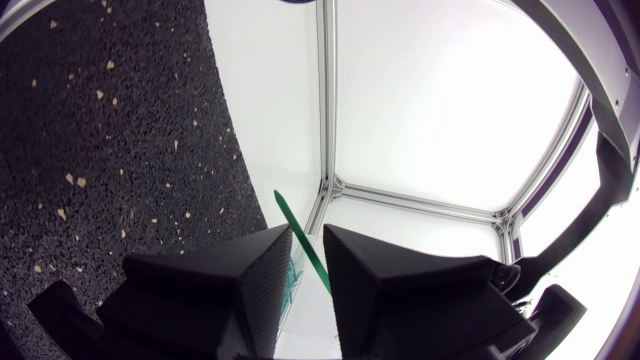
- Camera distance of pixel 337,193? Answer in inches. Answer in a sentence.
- That's 31.2 inches.
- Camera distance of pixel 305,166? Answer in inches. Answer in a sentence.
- That's 22.0 inches.
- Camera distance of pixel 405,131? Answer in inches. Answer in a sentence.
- That's 23.5 inches.
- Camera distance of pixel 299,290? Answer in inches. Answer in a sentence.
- That's 10.5 inches.
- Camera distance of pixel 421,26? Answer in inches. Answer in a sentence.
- That's 15.4 inches.
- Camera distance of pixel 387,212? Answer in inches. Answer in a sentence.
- That's 30.5 inches.
